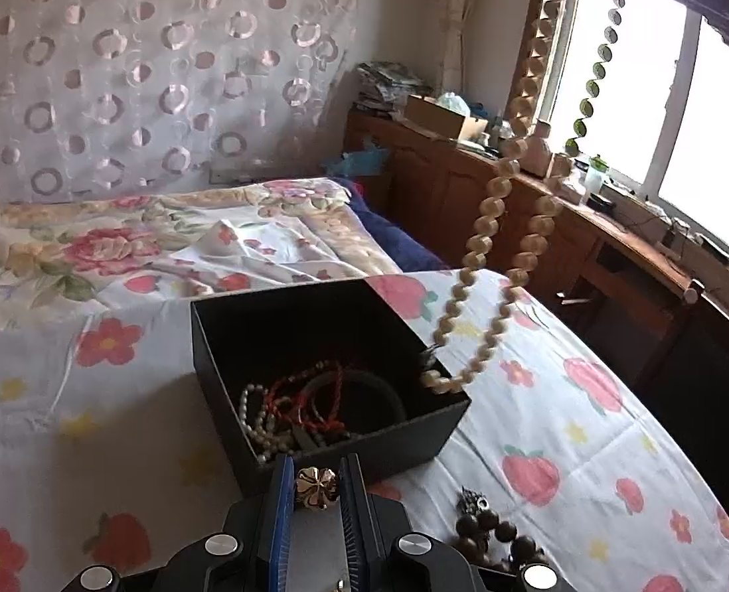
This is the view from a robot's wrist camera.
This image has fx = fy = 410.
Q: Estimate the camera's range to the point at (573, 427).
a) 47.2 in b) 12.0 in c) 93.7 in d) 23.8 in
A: b) 12.0 in
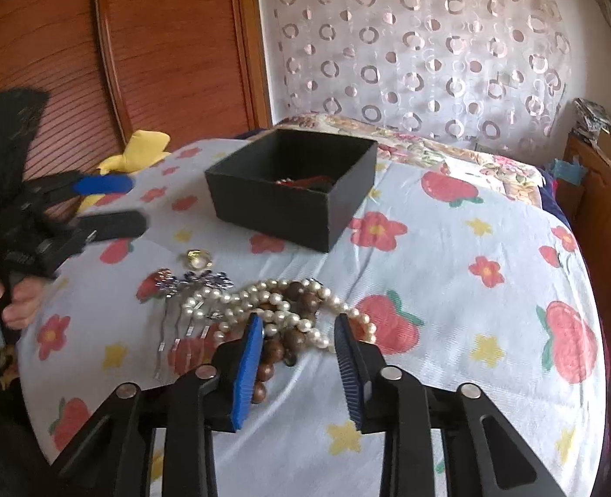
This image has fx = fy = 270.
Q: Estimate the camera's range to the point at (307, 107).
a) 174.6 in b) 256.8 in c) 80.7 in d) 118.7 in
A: c) 80.7 in
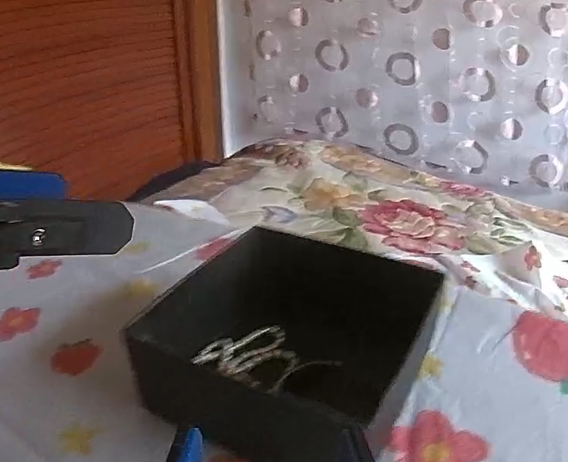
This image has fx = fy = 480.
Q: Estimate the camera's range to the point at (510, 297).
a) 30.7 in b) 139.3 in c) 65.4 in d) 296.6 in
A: a) 30.7 in
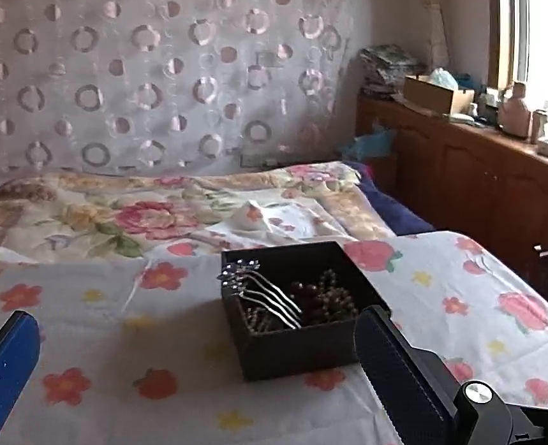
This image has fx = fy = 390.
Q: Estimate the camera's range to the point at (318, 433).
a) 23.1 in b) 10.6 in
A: b) 10.6 in
